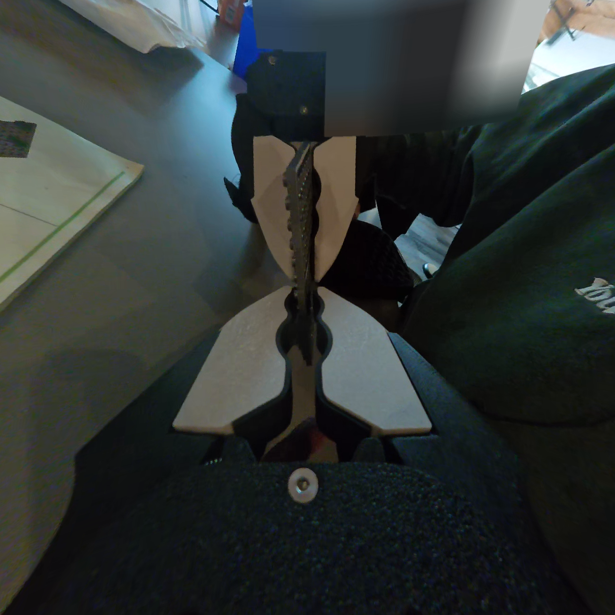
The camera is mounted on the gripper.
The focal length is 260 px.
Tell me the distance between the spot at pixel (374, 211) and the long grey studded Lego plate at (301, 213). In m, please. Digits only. 0.418
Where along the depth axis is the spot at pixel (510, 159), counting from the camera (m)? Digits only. 0.274
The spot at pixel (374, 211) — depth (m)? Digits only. 0.472
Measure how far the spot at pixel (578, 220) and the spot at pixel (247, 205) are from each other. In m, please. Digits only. 0.281
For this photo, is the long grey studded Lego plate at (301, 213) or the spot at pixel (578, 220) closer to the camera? long grey studded Lego plate at (301, 213)
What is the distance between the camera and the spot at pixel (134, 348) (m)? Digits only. 0.162
